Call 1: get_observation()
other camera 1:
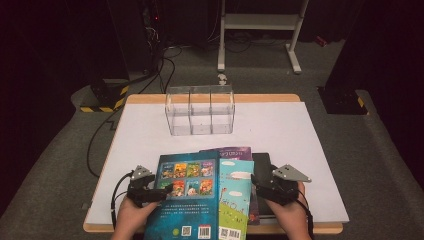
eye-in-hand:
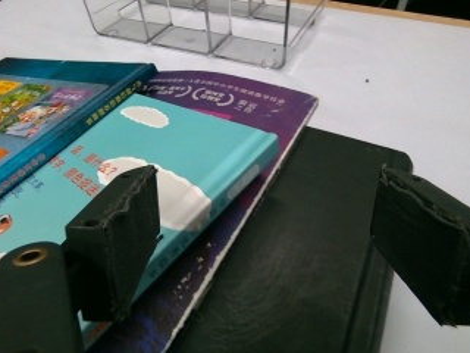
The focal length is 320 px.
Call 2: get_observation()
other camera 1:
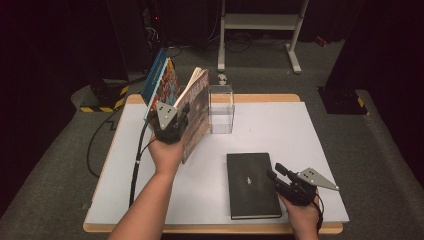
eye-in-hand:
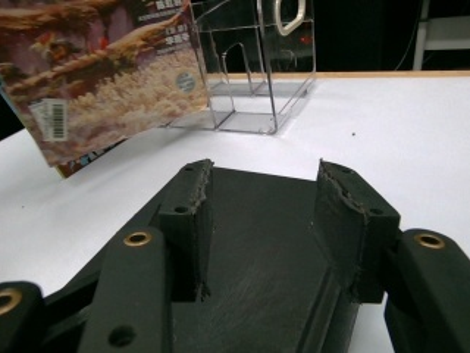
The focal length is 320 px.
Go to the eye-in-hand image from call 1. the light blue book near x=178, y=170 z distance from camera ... 5.6 inches
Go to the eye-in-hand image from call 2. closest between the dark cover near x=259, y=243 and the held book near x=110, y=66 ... the dark cover
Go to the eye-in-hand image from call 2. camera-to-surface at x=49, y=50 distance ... 12.1 inches
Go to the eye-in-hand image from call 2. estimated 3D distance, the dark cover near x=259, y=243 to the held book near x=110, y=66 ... 10.3 inches
